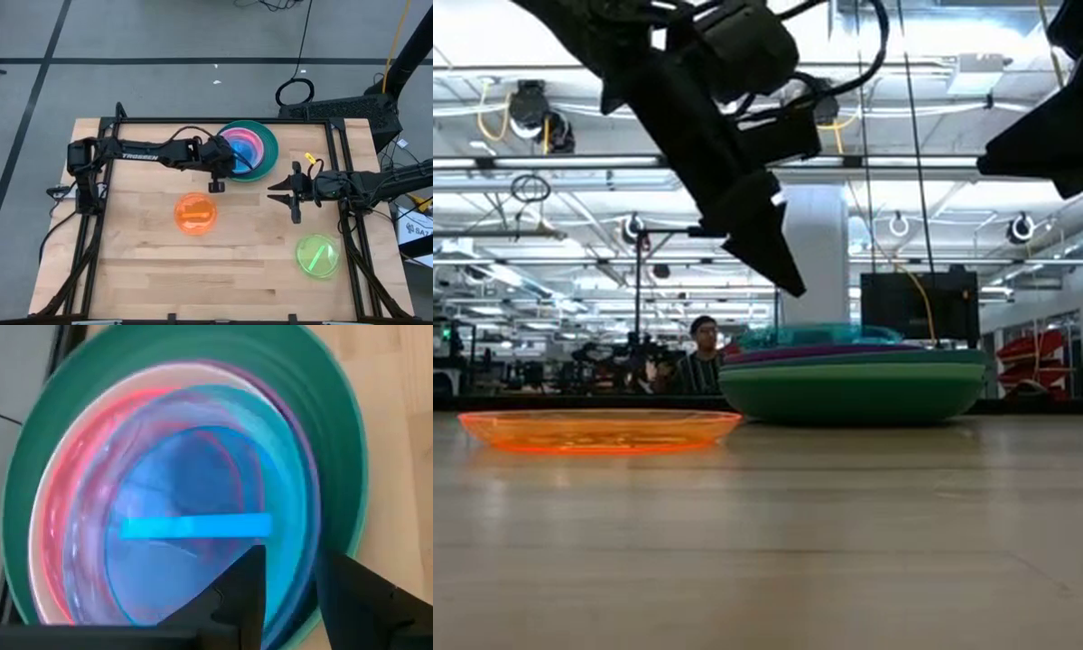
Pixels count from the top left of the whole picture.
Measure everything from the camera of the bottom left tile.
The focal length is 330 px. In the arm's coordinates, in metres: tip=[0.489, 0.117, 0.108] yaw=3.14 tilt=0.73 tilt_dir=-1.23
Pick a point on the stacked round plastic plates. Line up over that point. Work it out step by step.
Stacked round plastic plates: at (191, 515)
Going straight down, the gripper lands at: (316, 580)
Gap right in the picture ≈ -0.073 m
Gap up in the picture ≈ 0.041 m
Picture right, in the arm's axes = (cos(yaw), sin(yaw)) = (cos(3.14), sin(3.14)) = (-1.000, 0.002)
Picture up, in the arm's axes = (-sin(yaw), cos(yaw)) = (-0.002, -1.000)
Move = gap right × picture right + gap up × picture up = -0.073 × (-1.000, 0.002) + 0.041 × (-0.002, -1.000) = (0.073, -0.041) m
New position = tip + move = (0.489, 0.117) + (0.073, -0.041) = (0.562, 0.076) m
Distance to move = √(0.073² + (-0.041)²) = 0.084 m
Lined up before moving (within 0.02 m)? 0.084 ≥ 0.02, so no
